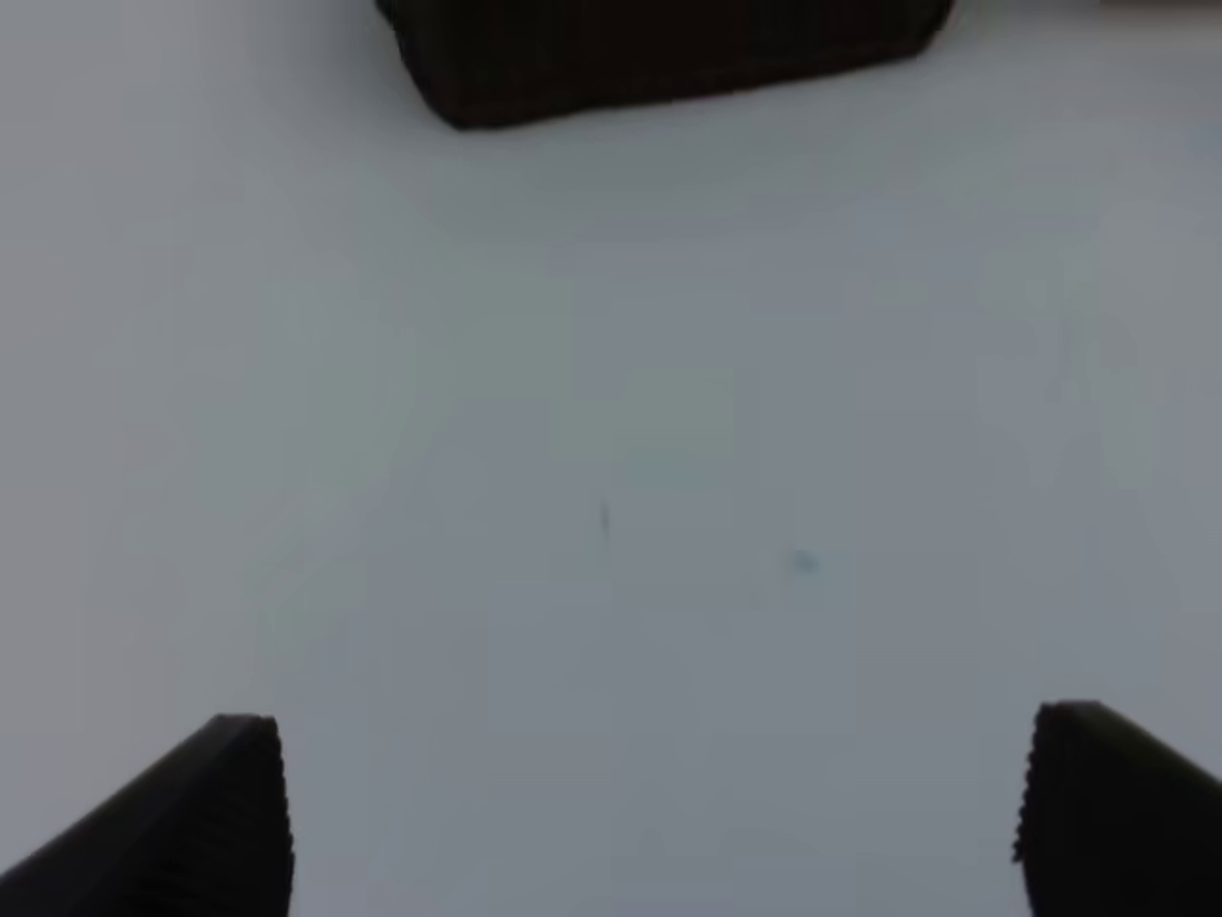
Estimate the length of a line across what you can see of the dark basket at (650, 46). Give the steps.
Actual size: about 21.1 cm
Opposite edges: (405, 64), (873, 64)
Size in pixels = 873 - 405 = 468 px
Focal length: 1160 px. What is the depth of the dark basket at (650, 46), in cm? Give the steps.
Distance from the camera = focal length * actual size / size in pixels = 1160 * 21.1 / 468 = 52.3 cm
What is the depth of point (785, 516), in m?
0.423
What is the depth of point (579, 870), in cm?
35.9
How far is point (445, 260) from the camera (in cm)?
48.2
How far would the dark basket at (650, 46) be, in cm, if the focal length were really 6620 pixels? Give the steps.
Distance from the camera = focal length * actual size / size in pixels = 6620 * 21.1 / 468 = 298.5 cm
